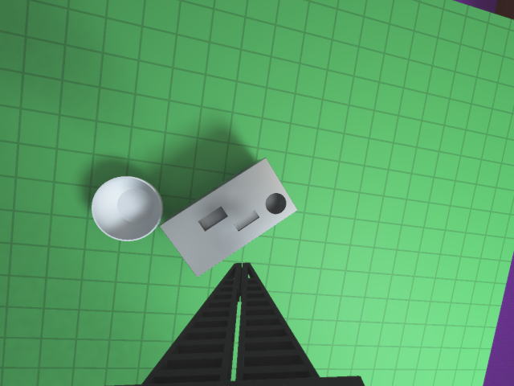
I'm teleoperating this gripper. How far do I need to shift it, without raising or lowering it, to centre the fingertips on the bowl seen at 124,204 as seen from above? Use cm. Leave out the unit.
13
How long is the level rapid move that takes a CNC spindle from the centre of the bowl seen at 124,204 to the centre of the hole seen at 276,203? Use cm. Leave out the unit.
18
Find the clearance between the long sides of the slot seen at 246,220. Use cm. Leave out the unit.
1
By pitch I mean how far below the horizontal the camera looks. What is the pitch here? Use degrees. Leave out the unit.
80
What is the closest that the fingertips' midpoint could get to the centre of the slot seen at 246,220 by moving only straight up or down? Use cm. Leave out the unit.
2
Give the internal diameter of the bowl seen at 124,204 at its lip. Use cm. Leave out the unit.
8
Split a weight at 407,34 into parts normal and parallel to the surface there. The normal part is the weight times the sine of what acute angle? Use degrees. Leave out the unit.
90
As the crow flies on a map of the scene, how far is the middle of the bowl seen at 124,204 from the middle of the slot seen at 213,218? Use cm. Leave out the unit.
11
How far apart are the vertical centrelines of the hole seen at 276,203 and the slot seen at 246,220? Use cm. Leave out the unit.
4
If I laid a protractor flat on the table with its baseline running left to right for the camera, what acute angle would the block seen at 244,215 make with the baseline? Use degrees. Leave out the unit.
32
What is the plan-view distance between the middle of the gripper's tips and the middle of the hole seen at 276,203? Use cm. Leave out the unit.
6
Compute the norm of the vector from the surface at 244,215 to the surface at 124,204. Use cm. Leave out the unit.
17
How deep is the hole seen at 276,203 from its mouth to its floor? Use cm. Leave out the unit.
3
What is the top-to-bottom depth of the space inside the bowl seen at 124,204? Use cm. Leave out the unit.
3
